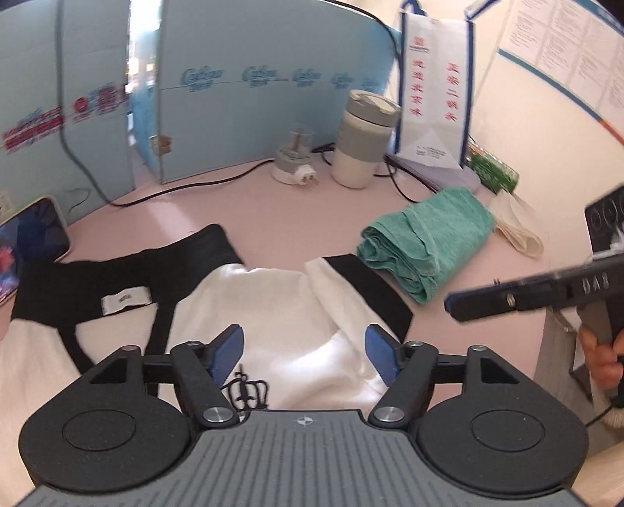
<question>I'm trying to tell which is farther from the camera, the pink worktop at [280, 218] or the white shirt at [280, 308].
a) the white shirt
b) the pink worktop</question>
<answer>b) the pink worktop</answer>
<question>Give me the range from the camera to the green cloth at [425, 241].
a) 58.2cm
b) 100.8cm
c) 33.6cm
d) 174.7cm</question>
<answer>c) 33.6cm</answer>
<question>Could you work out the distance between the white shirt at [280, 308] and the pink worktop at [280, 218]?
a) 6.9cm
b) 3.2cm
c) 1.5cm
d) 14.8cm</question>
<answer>d) 14.8cm</answer>
